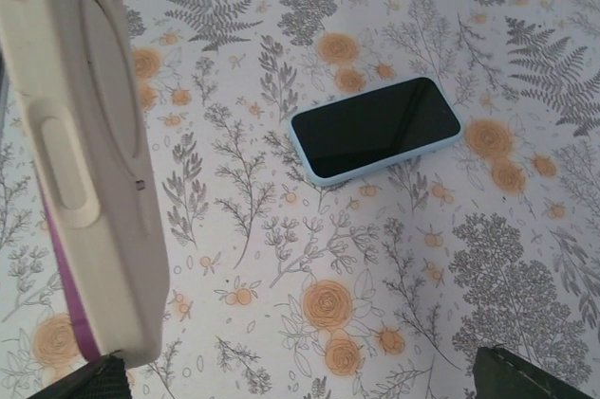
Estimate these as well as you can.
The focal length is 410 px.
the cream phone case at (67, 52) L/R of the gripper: left
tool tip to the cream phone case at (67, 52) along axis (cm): 1.7
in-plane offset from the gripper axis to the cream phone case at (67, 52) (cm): 4.9 to the left; 6.9 up
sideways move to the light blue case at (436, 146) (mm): 115 to the right
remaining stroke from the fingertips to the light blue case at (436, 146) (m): 0.294
